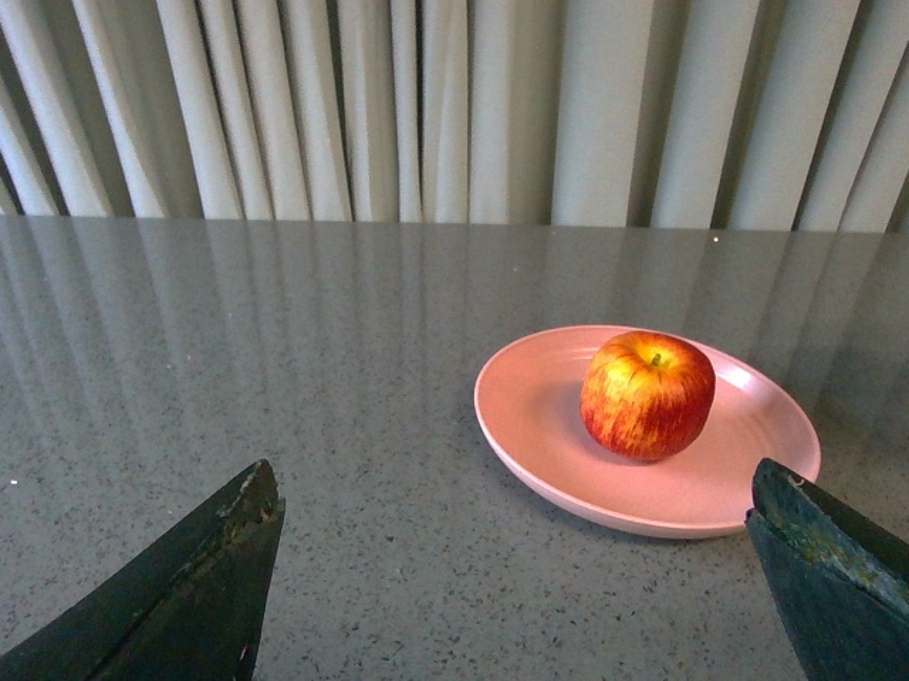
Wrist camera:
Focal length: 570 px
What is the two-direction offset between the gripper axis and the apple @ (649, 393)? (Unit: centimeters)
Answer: Go 9.2 cm right and 9.6 cm down.
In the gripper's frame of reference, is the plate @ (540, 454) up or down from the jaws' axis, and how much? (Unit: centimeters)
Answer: Shift 15.0 cm down.
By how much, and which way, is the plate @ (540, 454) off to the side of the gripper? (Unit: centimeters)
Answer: For the plate @ (540, 454): 4.2 cm right.
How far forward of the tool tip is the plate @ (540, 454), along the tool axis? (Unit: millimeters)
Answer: Roughly 179 mm.
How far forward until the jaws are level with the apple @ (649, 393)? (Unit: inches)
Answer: I'd say 6.4 in.
